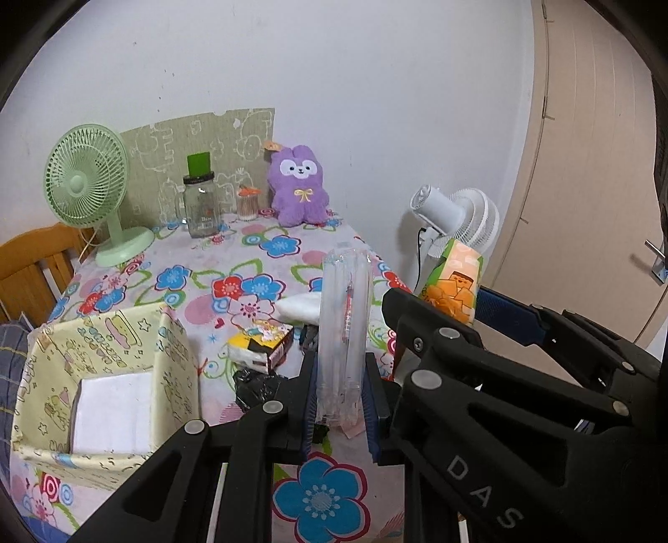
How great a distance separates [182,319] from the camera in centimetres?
32.2

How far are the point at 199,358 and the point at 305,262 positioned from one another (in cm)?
25.5

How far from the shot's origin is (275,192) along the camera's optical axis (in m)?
0.57

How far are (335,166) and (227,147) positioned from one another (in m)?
0.31

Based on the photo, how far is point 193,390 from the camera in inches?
8.49

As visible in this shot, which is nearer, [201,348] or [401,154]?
[201,348]

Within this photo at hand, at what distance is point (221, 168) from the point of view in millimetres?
568

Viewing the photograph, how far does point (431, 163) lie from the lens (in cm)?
77.5

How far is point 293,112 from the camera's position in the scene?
1.784ft

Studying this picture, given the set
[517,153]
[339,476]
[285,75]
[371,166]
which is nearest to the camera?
[339,476]

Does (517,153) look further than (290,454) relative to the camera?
Yes

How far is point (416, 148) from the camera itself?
0.72 m

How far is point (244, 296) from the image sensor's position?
375 mm

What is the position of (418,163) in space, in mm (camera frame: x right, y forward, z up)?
(278, 760, 436)

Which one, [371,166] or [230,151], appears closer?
[230,151]

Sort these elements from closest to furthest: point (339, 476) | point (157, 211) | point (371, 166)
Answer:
point (339, 476), point (157, 211), point (371, 166)

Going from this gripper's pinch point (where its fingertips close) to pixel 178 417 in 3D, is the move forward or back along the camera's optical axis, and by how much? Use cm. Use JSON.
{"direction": "forward", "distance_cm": 2.3}

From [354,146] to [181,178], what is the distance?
0.49 metres

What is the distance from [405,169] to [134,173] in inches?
32.23

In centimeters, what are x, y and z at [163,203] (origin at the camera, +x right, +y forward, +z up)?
(-46.6, 55.1, 23.9)

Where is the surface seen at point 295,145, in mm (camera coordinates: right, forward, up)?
(-109, 603, 394)

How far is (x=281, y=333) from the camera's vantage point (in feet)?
0.92

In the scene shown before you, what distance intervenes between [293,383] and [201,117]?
67.3 cm

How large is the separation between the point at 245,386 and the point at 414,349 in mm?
191

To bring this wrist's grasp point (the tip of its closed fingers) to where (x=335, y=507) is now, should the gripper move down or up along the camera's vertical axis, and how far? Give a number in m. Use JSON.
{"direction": "down", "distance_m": 0.149}

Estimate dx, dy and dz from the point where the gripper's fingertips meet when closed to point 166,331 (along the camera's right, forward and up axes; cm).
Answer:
(-14.6, 5.5, 0.1)

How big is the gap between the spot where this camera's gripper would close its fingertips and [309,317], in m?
0.15
